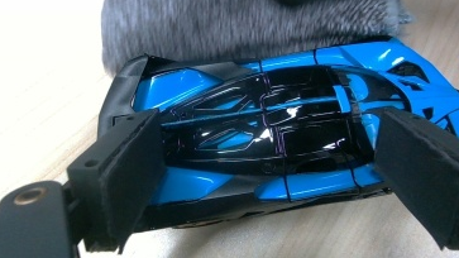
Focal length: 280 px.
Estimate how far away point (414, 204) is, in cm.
7.2
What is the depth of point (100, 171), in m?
0.059
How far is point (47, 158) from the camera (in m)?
0.129
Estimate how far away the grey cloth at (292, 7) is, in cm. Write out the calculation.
Physical size ≈ 13.1 cm
Opposite edges: (103, 15), (400, 3)
Size in the image = √((400 - 103)² + (15 - 3)²) = 297 px
Distance from the camera = focal length · physical size / size in the image = 280 · 13.1 / 297 = 12.4 cm
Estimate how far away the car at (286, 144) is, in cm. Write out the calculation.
Physical size ≈ 5.6 cm
Opposite edges: (279, 55), (292, 208)
Size in the image = √((292 - 279)² + (208 - 55)²) = 154 px
Distance from the camera = focal length · physical size / size in the image = 280 · 5.6 / 154 = 10.2 cm
